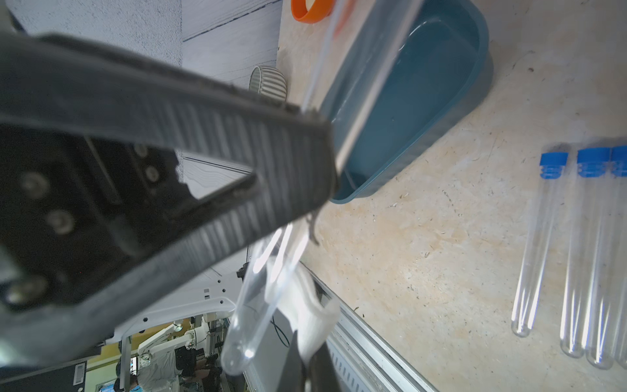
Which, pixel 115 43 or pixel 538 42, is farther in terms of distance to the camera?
pixel 115 43

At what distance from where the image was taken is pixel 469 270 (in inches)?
9.63

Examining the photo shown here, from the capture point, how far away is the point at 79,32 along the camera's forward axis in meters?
0.418

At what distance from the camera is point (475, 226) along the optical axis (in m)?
0.240

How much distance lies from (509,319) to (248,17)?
740 mm

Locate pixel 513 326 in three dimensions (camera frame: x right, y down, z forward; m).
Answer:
(0.200, 0.108, 0.215)

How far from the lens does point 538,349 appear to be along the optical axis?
0.202 m

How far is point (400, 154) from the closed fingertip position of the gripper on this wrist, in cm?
20.7

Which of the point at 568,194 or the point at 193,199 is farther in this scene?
the point at 568,194

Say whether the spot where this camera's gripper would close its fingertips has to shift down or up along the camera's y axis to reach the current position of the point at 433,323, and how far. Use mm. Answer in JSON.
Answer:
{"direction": "down", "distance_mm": 85}

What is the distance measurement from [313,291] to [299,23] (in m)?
0.588

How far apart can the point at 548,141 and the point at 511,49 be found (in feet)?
0.303

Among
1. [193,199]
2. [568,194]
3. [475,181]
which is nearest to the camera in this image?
[193,199]

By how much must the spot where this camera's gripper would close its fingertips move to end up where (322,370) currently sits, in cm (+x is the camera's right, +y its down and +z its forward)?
(0.4, -0.3, -2.6)

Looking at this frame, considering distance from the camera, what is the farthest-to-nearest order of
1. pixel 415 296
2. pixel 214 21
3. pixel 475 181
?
1. pixel 214 21
2. pixel 415 296
3. pixel 475 181

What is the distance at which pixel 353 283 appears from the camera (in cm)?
38.3

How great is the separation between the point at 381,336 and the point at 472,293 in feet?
0.504

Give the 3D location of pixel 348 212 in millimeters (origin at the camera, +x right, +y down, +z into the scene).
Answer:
(70, 8, 391)

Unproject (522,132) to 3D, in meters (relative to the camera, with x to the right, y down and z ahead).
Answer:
(0.202, -0.067, 0.209)

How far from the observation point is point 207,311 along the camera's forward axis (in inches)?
15.36

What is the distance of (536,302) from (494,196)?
3.81 inches

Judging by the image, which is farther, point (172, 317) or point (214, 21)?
point (214, 21)

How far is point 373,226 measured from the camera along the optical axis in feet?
1.144

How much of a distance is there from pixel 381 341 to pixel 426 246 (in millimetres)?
161

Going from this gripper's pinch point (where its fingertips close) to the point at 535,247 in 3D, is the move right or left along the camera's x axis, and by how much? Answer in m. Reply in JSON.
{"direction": "right", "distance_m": 0.208}

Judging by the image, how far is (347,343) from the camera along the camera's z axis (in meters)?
0.395

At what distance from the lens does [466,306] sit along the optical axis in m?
0.247
